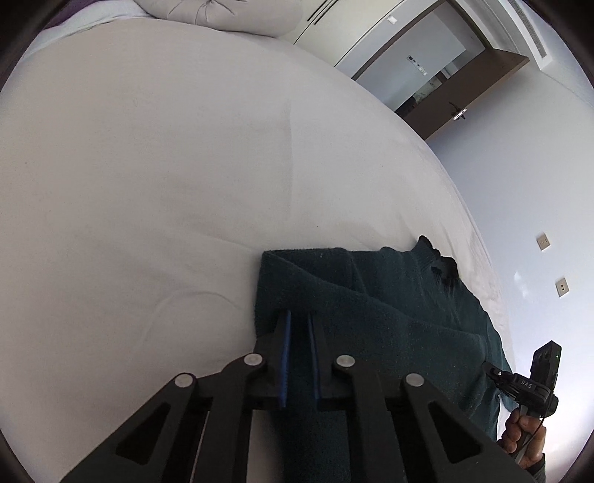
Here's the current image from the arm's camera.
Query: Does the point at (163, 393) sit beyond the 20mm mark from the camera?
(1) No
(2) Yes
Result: (2)
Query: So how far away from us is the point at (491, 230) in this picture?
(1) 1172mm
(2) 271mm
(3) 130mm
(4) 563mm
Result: (1)
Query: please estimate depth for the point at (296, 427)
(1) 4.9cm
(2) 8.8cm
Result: (2)
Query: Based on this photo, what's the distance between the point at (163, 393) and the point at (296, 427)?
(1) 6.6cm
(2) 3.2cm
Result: (1)
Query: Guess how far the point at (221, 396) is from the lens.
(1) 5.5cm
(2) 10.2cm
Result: (1)
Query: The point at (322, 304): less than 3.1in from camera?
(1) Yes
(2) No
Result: (2)
